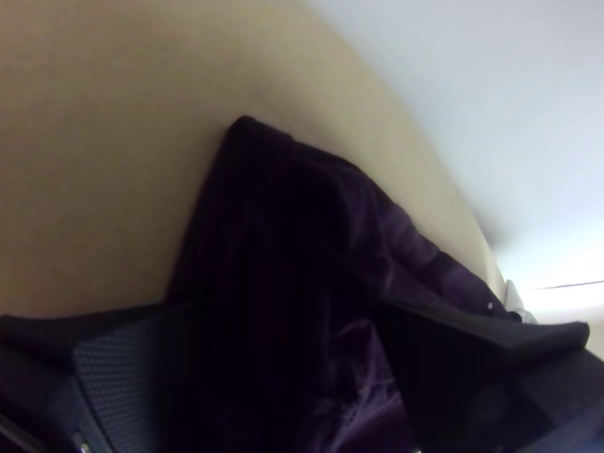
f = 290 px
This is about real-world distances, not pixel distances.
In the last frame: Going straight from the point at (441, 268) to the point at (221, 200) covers 21 centimeters.
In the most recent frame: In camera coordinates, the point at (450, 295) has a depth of 25 centimeters.
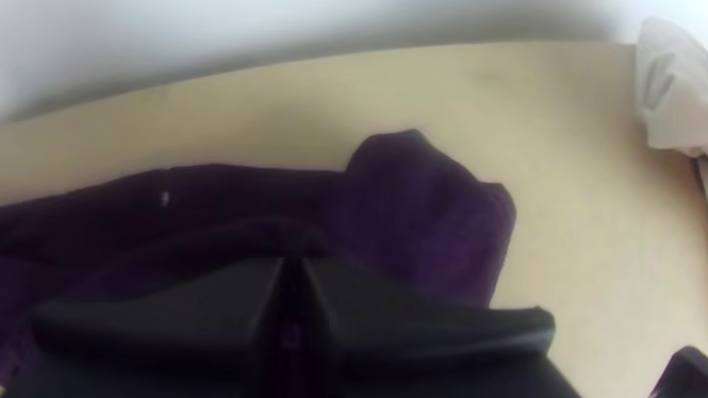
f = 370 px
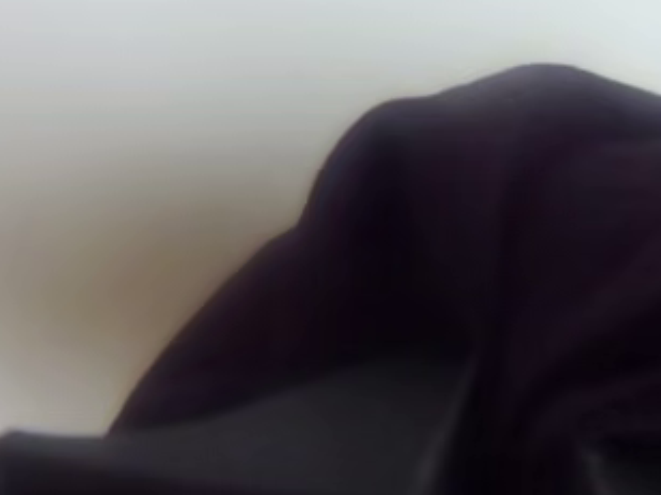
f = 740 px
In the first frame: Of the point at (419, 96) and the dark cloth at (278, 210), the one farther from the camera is the point at (419, 96).
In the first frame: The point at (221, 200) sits 12 centimeters from the camera.
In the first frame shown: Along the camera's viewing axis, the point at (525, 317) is 57 centimeters out.
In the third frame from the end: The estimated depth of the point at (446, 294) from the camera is 25 centimeters.
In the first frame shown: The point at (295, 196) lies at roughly 12 centimeters from the camera.
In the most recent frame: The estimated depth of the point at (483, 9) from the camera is 36 centimeters.
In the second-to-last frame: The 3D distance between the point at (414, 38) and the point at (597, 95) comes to 25 centimeters.
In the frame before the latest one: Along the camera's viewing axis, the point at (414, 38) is 41 centimeters out.
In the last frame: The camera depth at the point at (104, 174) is 41 centimeters.
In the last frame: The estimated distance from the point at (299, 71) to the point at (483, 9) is 10 centimeters.
